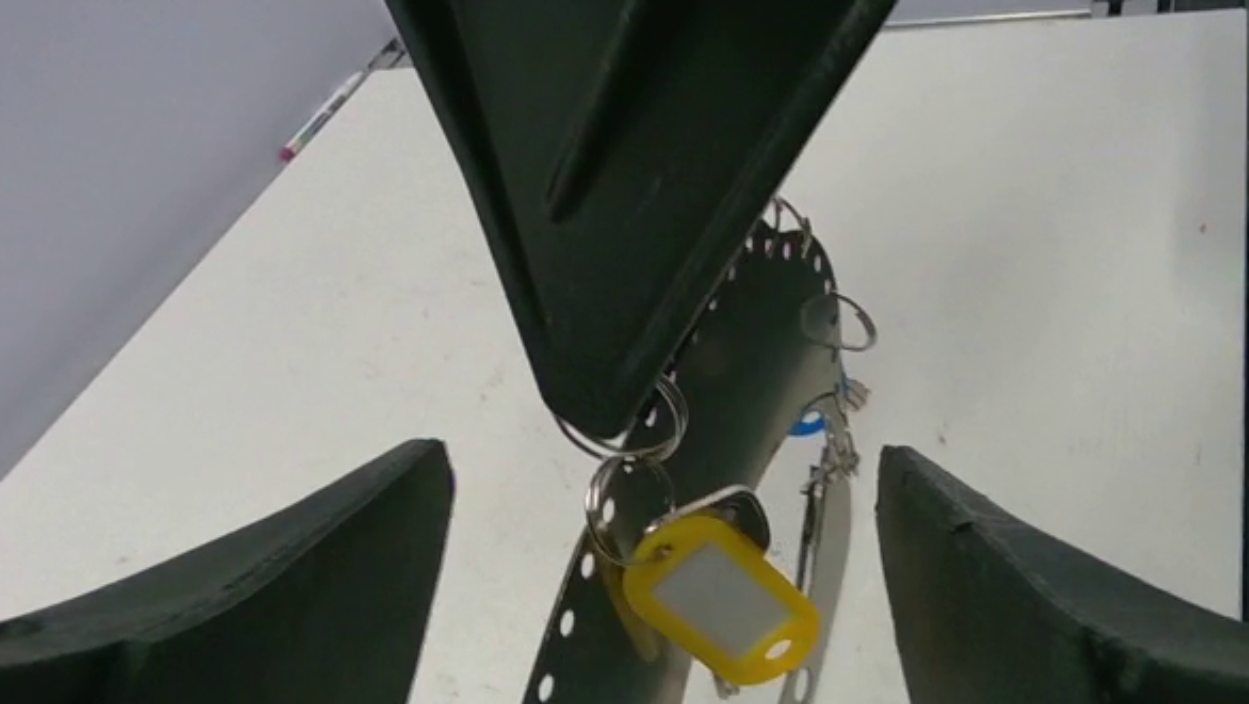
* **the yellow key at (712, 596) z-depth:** 6.0in.
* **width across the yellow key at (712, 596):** 0.8in.
